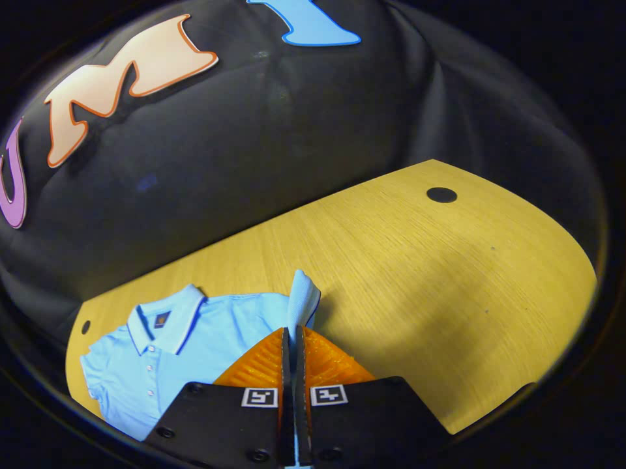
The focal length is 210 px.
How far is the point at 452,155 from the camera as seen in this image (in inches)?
19.15

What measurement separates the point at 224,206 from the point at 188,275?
0.144 metres

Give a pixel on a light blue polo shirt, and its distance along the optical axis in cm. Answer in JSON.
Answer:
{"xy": [187, 365], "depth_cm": 15.1}

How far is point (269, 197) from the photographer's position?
34.7 centimetres

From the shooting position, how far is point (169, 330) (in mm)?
197

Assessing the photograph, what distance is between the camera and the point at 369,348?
0.147 metres

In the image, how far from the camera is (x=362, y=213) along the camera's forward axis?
0.307m

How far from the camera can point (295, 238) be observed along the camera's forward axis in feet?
0.980

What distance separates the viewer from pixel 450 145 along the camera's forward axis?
0.464 metres

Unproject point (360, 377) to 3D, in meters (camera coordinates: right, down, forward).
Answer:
(0.024, 0.073, 0.072)

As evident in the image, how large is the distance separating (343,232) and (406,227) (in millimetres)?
87

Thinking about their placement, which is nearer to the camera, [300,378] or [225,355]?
[300,378]

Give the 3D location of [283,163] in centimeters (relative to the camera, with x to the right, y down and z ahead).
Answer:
(-4.5, -13.3, 32.1)

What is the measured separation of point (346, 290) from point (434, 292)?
92 mm

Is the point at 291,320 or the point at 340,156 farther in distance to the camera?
the point at 340,156

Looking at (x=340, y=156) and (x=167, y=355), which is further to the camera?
(x=340, y=156)

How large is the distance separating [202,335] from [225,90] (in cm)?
37.5

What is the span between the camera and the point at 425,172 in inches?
14.65

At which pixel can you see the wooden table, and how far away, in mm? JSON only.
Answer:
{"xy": [428, 273], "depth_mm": 192}
